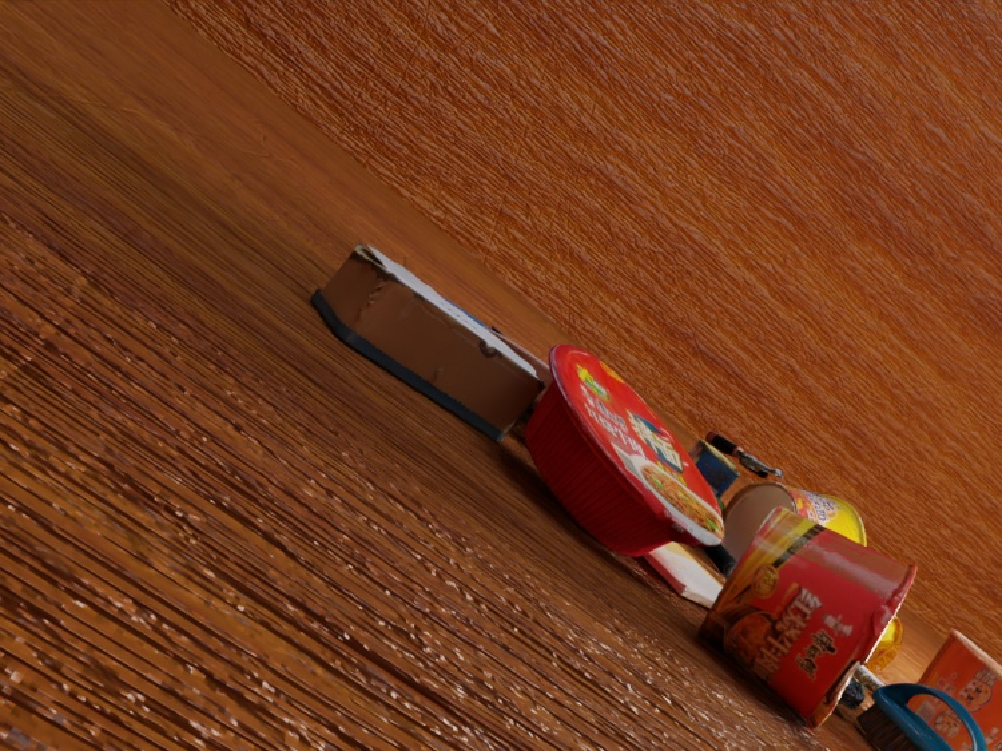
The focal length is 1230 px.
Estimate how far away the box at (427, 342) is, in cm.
91.9
